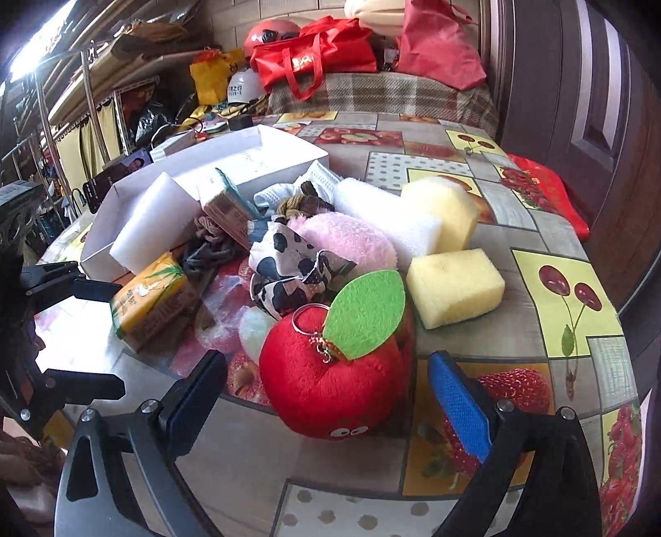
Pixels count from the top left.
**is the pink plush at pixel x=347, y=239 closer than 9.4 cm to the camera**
Nope.

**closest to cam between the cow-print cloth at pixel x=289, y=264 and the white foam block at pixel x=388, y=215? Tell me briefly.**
The cow-print cloth is closest.

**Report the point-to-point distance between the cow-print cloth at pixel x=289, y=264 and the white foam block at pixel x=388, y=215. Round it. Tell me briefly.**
8 cm

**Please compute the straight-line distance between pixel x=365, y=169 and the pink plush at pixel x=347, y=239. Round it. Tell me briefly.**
roughly 22 cm

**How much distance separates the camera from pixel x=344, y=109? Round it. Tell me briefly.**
The depth is 68 cm.

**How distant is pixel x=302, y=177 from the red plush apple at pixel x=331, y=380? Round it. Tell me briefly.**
Around 21 cm.

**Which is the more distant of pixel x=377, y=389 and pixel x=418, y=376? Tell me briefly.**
Pixel x=418, y=376 lies farther out.

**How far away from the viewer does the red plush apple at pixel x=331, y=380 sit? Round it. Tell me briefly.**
Somewhere near 9 cm.

